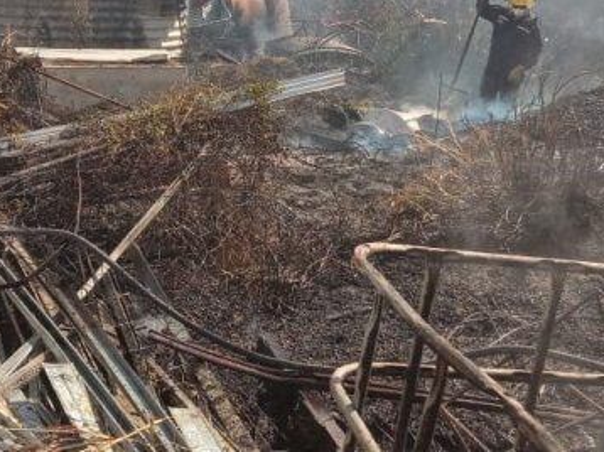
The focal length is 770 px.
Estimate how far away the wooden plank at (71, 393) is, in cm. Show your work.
Opposite edges: (57, 363), (91, 432)
Real size ~ 37.3 cm
Size in pixels = sqrt((91 - 57)**2 + (432 - 363)**2) = 77 px
Distance from the camera = focal length * real size / size in pixels = 770 * 37.3 / 77 = 373.0 cm
